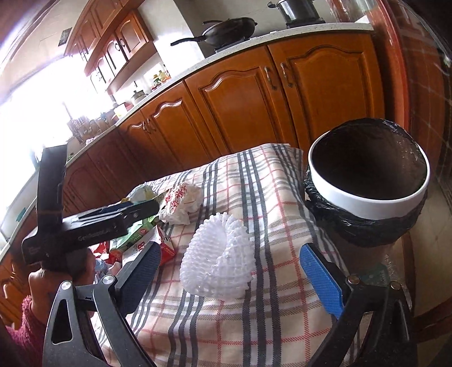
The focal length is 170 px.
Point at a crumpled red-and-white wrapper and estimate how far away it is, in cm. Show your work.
Position in the image: (181, 203)
Opposite edges: (172, 224), (190, 183)
Span in pixels = √((190 - 172)² + (224 - 183)²) = 45 px
Real span ≈ 7.0 cm
Distance from the camera = focal length × real span / span in pixels = 170 × 7.0 / 45 = 26.4 cm
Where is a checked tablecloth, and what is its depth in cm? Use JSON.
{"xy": [254, 325], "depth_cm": 11.9}
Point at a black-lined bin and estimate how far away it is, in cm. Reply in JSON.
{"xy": [367, 203], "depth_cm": 14.2}
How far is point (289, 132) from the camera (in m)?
0.759
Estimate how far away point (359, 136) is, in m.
0.246
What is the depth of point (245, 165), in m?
0.331
